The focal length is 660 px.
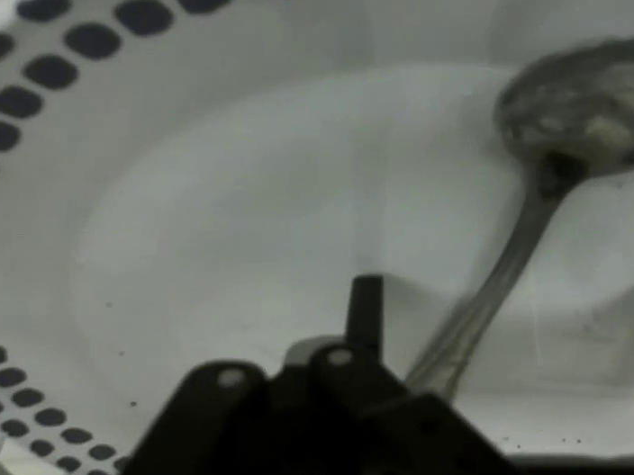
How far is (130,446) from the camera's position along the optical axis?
0.735ft

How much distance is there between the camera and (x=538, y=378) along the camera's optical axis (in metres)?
0.194

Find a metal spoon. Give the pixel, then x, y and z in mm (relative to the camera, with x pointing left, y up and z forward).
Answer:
(548, 177), at (-48, 12, 133)

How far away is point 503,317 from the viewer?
174 mm

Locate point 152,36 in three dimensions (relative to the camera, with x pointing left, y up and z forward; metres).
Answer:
(0.027, 0.033, 0.113)

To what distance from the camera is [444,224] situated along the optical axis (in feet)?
0.496

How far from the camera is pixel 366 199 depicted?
14.7 cm

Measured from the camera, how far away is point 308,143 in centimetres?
13.6

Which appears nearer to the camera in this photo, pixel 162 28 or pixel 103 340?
pixel 162 28

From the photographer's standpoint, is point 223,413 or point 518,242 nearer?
point 223,413

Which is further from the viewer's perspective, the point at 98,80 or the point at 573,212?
the point at 573,212

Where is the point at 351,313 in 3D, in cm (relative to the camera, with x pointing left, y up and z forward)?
(-0.8, -1.6, 14.0)

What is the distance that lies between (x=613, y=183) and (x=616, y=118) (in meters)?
0.028

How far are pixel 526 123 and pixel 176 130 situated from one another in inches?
2.68

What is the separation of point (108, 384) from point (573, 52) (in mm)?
158

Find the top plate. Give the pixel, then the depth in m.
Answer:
(248, 182), 0.145 m

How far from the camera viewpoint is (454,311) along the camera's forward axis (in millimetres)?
172

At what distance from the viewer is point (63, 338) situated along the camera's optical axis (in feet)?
0.607

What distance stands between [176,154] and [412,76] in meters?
0.051
